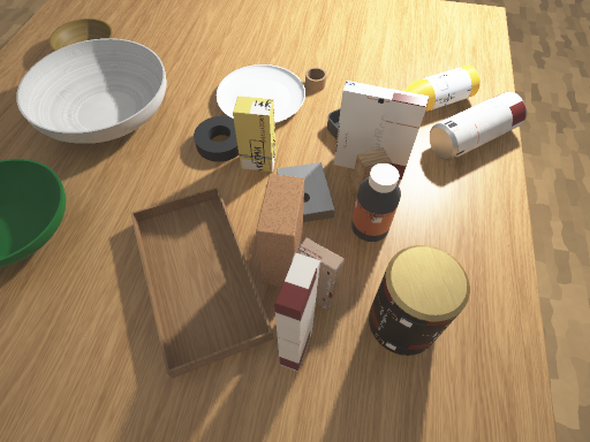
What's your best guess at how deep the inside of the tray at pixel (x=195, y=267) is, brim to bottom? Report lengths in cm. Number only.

2

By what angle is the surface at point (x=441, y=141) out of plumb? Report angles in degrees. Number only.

0

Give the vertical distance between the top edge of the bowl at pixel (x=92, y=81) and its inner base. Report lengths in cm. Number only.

5

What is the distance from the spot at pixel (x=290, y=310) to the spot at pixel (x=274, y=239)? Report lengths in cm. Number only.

11

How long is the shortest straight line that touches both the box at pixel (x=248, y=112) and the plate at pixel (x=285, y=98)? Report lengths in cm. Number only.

4

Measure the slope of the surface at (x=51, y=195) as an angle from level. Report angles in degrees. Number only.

40

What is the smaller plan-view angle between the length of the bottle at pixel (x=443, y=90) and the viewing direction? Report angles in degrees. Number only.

66

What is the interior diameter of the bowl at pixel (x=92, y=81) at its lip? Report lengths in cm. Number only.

19

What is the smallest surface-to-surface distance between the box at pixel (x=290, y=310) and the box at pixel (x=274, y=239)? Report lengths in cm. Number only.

4

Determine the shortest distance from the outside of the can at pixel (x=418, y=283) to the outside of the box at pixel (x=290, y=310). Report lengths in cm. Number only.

6

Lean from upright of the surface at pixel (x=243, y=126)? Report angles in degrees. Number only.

0

